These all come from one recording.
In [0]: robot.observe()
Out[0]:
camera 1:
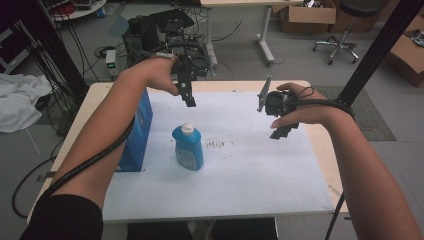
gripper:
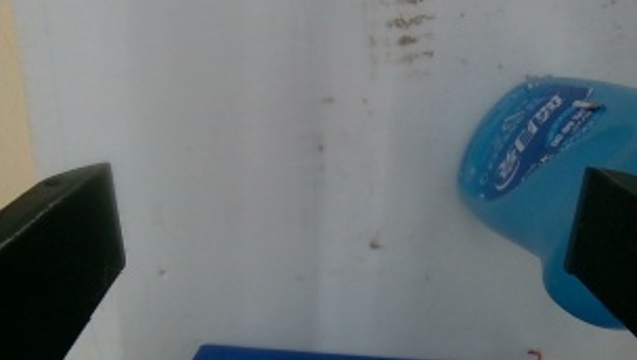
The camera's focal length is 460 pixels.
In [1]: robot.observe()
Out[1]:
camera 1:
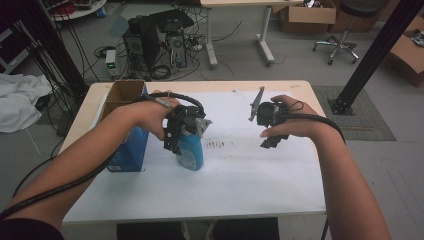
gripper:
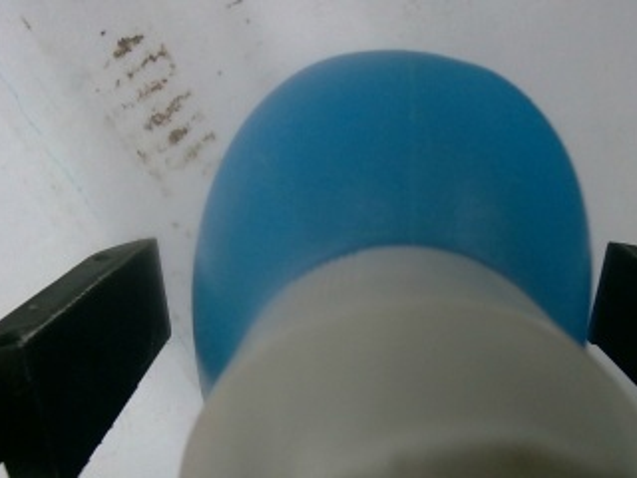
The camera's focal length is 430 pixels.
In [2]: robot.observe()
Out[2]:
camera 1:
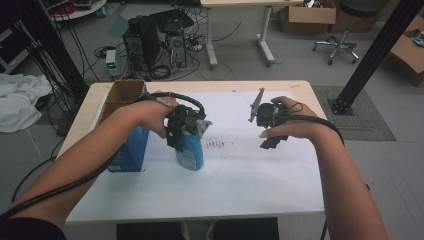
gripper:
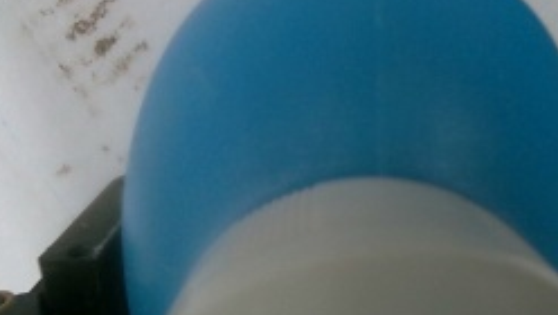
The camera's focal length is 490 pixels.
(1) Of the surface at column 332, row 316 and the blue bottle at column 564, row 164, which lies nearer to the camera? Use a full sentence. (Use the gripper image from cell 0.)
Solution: Measured from the camera, the closer of the surface at column 332, row 316 and the blue bottle at column 564, row 164 is the blue bottle at column 564, row 164.
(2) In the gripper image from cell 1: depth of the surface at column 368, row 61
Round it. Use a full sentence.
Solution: Along the camera's viewing axis, the surface at column 368, row 61 is 19 cm out.
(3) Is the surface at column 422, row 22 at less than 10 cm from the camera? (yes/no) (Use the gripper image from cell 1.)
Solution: No
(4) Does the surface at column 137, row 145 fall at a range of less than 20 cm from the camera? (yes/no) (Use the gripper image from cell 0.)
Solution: No
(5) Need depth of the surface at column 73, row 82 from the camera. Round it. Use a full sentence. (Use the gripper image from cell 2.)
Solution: The depth at the surface at column 73, row 82 is 21 cm.
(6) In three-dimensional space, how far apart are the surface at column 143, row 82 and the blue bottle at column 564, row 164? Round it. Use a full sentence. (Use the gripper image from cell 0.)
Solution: From the surface at column 143, row 82 to the blue bottle at column 564, row 164 it is 25 cm.
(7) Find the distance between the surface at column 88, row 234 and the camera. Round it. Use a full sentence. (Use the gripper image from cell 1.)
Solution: From where the picture was taken, the surface at column 88, row 234 is about 23 cm away.
